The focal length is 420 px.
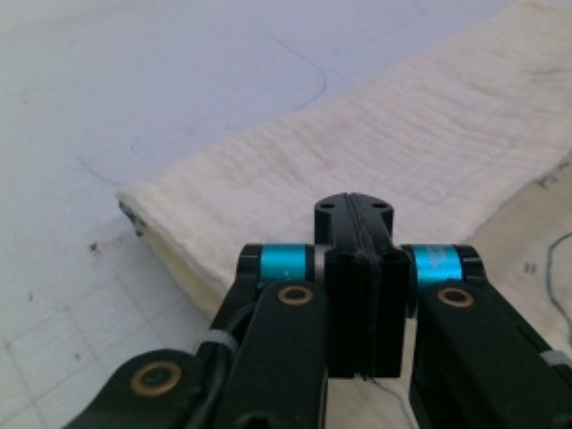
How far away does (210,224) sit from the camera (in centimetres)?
16.5

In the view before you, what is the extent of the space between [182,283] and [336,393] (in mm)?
66

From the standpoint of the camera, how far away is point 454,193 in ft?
0.589

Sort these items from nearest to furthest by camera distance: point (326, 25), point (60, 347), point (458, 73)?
1. point (60, 347)
2. point (458, 73)
3. point (326, 25)

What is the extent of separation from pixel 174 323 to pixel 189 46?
18.7 centimetres

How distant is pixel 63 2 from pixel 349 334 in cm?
32.1

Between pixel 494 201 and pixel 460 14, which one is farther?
pixel 460 14

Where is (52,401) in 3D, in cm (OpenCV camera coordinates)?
(-7.2, 5.8, 13.2)

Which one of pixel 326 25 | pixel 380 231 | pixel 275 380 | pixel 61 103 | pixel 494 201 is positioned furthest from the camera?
pixel 326 25

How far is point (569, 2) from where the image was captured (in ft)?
1.088

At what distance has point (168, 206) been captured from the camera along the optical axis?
0.165 m

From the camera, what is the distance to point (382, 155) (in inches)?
7.99

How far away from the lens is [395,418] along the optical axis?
130 millimetres

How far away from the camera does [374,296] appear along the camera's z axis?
8.0 centimetres

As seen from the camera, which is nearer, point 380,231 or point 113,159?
point 380,231

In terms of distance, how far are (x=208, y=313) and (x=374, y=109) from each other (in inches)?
5.77

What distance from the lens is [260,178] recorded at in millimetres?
187

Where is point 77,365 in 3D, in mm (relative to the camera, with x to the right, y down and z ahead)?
(-68, 49, 138)

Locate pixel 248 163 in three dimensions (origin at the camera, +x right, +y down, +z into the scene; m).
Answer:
(-0.017, -0.024, 0.193)

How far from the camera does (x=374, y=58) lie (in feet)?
0.868

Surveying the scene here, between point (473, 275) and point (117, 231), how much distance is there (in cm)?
14.1

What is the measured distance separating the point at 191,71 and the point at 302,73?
6.6 centimetres
